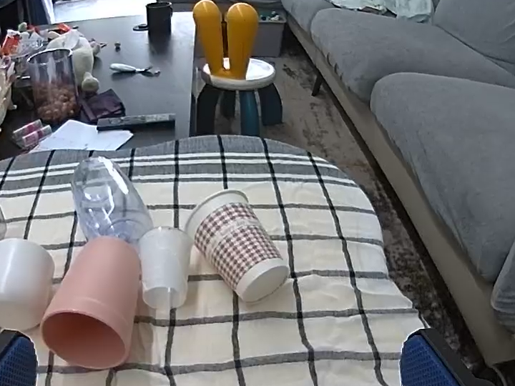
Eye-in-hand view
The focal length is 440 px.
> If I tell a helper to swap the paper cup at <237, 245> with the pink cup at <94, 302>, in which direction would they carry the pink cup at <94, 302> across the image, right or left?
Right
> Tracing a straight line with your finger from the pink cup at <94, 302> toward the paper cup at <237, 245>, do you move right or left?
Right
